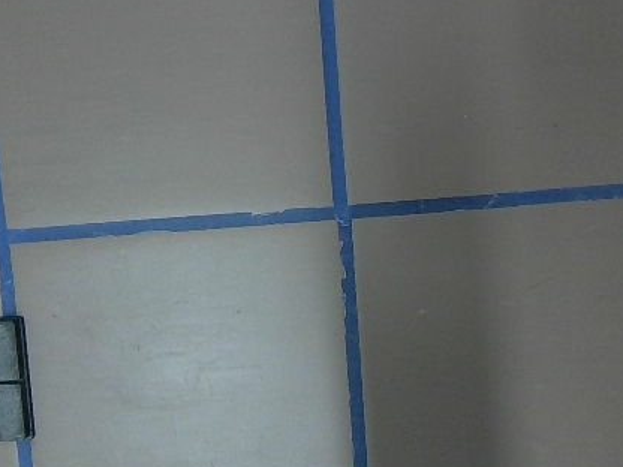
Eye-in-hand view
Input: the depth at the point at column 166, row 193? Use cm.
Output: Approximately 48.5 cm
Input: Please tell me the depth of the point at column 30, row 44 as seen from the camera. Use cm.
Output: Approximately 47.7 cm
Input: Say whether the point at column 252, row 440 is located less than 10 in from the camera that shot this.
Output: No
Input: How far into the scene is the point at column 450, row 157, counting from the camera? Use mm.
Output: Approximately 483 mm
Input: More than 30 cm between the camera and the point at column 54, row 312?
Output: Yes
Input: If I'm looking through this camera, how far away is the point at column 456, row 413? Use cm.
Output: Approximately 49.5 cm
